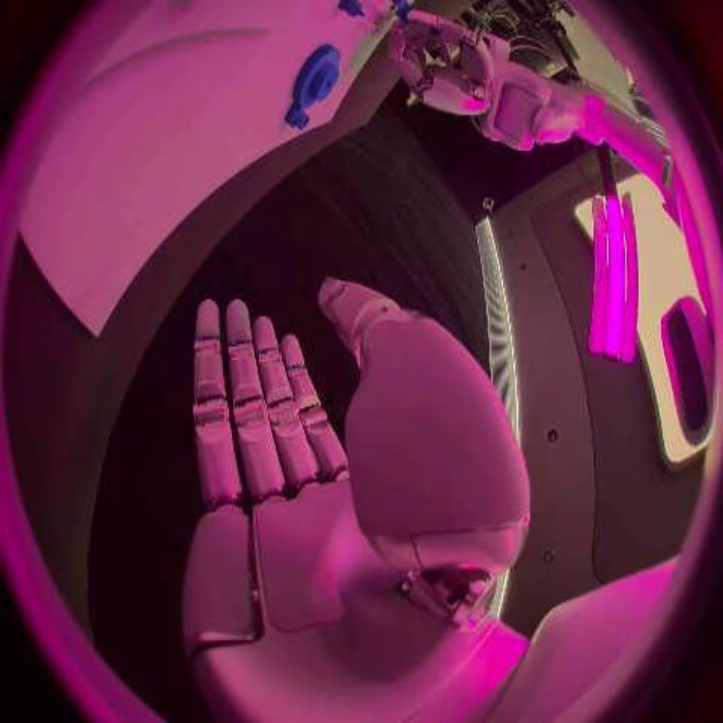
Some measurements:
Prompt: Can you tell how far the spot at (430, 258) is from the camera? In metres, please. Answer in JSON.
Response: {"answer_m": 1.25}

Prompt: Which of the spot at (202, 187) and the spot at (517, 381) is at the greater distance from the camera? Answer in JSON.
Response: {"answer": "spot at (517, 381)"}

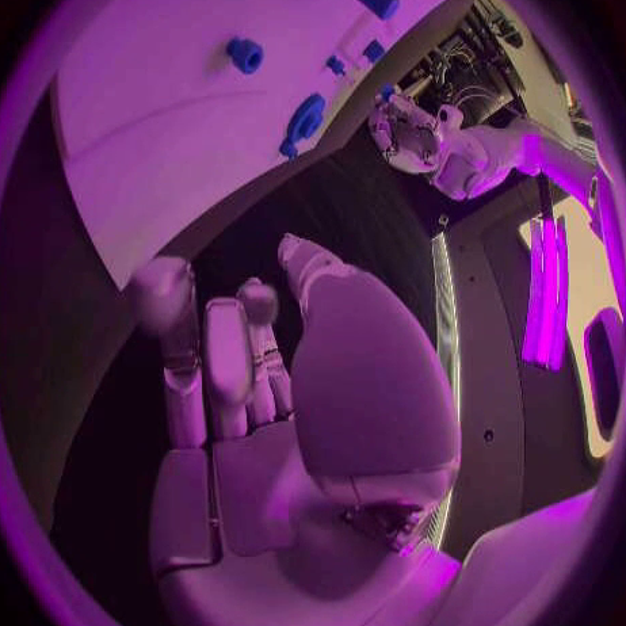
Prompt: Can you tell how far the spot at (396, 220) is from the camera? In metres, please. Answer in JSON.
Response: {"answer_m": 1.63}

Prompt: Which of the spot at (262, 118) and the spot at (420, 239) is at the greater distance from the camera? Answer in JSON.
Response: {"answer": "spot at (420, 239)"}

